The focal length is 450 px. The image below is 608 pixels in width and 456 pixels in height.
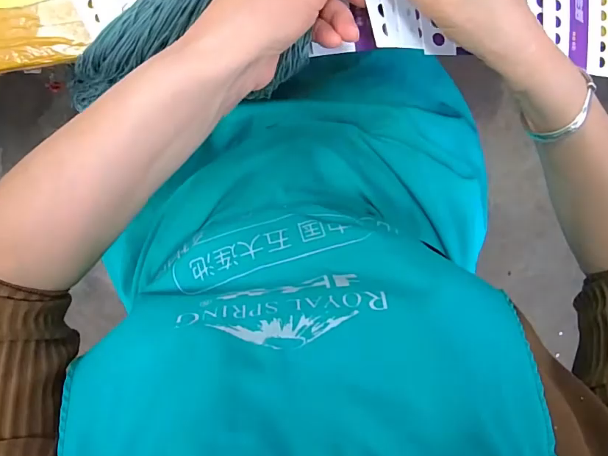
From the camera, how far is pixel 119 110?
0.704ft

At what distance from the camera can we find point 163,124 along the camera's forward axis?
0.222 m

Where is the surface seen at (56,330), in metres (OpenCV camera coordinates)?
(-0.157, 0.074, 0.260)

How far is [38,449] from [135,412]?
0.219 feet

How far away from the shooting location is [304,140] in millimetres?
401

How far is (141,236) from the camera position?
44.4cm

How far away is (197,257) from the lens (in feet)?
0.982

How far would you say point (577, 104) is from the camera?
0.246 metres

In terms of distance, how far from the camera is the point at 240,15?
0.213m

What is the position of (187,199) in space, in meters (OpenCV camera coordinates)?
(-0.110, -0.025, 0.419)

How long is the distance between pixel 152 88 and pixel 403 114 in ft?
0.939

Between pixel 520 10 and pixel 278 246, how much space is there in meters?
0.211

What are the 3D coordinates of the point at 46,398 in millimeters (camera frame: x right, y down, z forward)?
(-141, 105, 217)

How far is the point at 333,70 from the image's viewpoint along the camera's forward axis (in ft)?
1.449

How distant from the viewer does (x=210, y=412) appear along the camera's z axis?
18.1 centimetres
